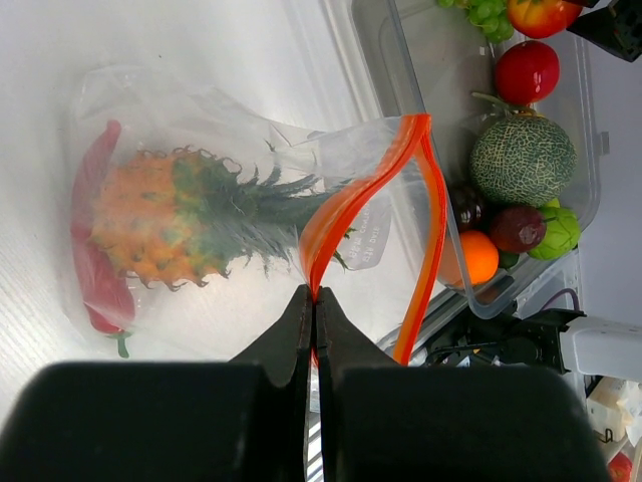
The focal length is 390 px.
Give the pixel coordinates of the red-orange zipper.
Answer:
(437, 203)

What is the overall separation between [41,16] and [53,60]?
0.095 feet

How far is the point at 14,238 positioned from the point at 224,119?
0.191 m

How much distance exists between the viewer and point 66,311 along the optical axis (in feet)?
1.034

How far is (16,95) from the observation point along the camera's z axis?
0.911 feet

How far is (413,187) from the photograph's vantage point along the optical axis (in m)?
0.495

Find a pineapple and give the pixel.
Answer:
(151, 215)

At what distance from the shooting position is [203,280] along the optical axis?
1.192 ft

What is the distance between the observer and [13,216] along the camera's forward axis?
288mm

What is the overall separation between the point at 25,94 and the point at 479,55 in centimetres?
51.2

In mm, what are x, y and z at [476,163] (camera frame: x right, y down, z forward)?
(195, -103, 491)

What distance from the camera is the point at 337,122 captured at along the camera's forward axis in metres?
0.421

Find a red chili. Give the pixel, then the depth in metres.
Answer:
(91, 252), 0.313 metres

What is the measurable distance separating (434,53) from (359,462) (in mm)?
533

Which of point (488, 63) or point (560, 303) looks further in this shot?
point (560, 303)

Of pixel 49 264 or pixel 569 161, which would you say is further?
pixel 569 161

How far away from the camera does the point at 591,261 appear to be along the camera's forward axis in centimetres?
73.8

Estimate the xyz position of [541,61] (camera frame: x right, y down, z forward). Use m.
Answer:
(0.273, -0.228, 0.482)

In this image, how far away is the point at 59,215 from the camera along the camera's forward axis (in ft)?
0.992
